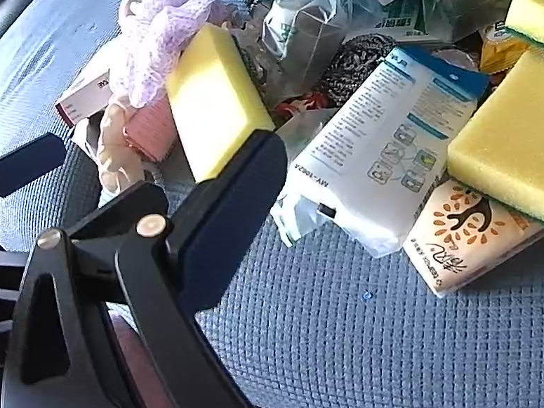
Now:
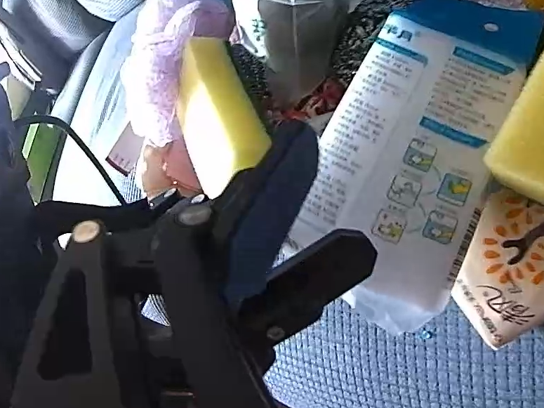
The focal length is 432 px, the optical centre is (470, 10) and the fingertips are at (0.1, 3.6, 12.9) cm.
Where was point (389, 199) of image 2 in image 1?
[381, 156]
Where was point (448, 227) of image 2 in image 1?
[418, 182]
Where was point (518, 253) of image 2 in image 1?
[458, 223]
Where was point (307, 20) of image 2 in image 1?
[325, 39]
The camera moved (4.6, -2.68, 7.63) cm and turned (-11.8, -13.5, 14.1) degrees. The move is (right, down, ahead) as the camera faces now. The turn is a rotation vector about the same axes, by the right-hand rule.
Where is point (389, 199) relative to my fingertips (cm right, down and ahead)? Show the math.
Same point in image 1: (381, 156)
Lens distortion: large, but it has little effect on this depth
Corrected for the turn = (381, 156) rotated by (11.8, 13.5, -14.1) degrees = (510, 65)
Parallax in y = 65 - 199 = -134 px
Pixels from centre = 65 - 10 = 55 px
Depth = (focal length · move down - pixels from centre · move ahead) / parallax = (432 · (-2.68) - 55 · 7.63) / (-134) = (-1157.76 - 419.65) / (-134) = -1577.41 / (-134) = 11.8 cm
Right of the camera ≈ -2.4 cm
Down from the camera ≈ 5.6 cm
Offset = (right, down, depth) - fingertips = (-2.4, 5.6, 11.8) - (0.1, 3.6, 12.9) = (-2.5, 2.0, -1.1) cm
Would closing now pinch that exact spot? maybe
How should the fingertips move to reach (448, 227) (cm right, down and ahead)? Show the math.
Same point in image 1: (418, 182)
Lens distortion: large, but it has little effect on this depth
Corrected for the turn = (418, 182) rotated by (11.8, 13.5, -14.1) degrees = (551, 82)
Parallax in y = 82 - 227 = -145 px
Pixels from centre = 82 - 10 = 72 px
Depth = (focal length · move down - pixels from centre · move ahead) / parallax = (432 · (-2.68) - 72 · 7.63) / (-145) = (-1157.76 - 549.36) / (-145) = -1707.12 / (-145) = 11.8 cm
Right of the camera ≈ -0.7 cm
Down from the camera ≈ 6.5 cm
Offset = (right, down, depth) - fingertips = (-0.7, 6.5, 11.8) - (0.1, 3.6, 12.9) = (-0.8, 2.9, -1.1) cm
Would closing now pinch that exact spot? no
